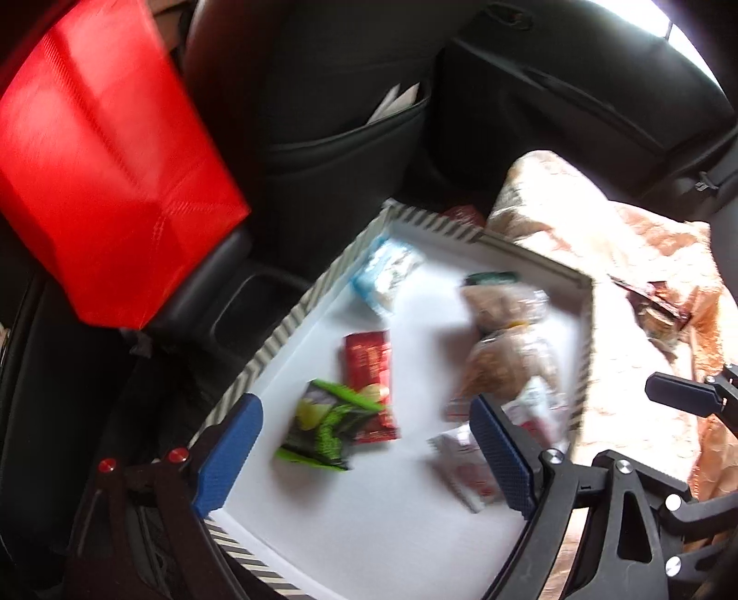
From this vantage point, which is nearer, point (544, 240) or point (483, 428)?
point (483, 428)

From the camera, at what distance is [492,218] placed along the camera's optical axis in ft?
1.231

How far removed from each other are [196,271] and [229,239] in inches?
1.75

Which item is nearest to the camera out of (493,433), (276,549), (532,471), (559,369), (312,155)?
(532,471)

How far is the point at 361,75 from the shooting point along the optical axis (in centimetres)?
20.4

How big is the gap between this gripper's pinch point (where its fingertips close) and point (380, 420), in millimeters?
59

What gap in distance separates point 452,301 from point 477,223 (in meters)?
0.507

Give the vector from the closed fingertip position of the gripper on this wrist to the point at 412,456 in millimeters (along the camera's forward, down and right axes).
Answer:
(43, 60, 33)

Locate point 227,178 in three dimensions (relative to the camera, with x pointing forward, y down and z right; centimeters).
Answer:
(19.7, -11.5, -11.4)

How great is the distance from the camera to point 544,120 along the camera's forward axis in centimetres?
41.1

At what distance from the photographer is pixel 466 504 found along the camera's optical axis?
0.149 meters

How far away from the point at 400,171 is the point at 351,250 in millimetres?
287

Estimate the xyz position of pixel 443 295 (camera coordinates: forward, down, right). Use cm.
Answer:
(24.7, -1.9, 7.1)

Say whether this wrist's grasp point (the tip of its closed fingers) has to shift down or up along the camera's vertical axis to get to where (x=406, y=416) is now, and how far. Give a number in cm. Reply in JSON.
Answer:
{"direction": "down", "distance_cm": 3.6}

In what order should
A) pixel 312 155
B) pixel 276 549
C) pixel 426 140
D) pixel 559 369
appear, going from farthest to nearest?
1. pixel 426 140
2. pixel 312 155
3. pixel 559 369
4. pixel 276 549

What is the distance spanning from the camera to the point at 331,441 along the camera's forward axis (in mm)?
154

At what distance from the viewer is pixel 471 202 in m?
0.686

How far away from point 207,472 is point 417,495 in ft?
0.471

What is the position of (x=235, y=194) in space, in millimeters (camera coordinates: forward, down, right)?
(212, -106, -111)

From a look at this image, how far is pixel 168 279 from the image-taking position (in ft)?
0.579

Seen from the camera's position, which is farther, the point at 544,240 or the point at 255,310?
the point at 544,240

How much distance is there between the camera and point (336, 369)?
0.708 ft

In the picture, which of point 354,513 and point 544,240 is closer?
point 354,513

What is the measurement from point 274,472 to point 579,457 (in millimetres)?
227

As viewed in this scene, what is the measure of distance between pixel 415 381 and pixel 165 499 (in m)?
0.181

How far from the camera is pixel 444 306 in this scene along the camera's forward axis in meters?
0.241

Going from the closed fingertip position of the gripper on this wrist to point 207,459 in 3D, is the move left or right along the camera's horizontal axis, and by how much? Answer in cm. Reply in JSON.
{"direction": "left", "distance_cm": 4.6}
